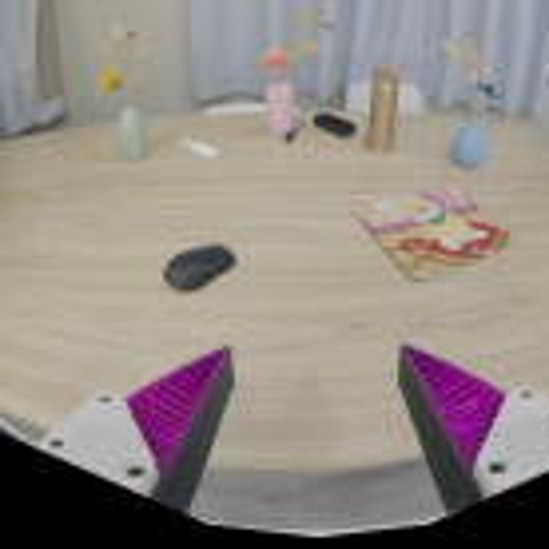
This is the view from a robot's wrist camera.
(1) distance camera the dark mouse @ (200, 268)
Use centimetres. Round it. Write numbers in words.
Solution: Forty-eight centimetres.
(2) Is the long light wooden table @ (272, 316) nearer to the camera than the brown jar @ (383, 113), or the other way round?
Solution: The long light wooden table.
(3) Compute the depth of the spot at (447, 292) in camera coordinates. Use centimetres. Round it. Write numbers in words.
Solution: Forty-six centimetres.
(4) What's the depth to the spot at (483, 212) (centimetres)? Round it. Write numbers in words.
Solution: Fifty-nine centimetres.
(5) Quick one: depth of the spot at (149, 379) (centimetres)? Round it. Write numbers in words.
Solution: Thirty-nine centimetres.
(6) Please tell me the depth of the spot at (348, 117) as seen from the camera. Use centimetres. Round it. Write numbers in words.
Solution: Ninety-seven centimetres.
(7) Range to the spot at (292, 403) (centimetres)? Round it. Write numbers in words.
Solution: Thirty-six centimetres.
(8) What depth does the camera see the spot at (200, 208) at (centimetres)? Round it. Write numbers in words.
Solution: Sixty-three centimetres.
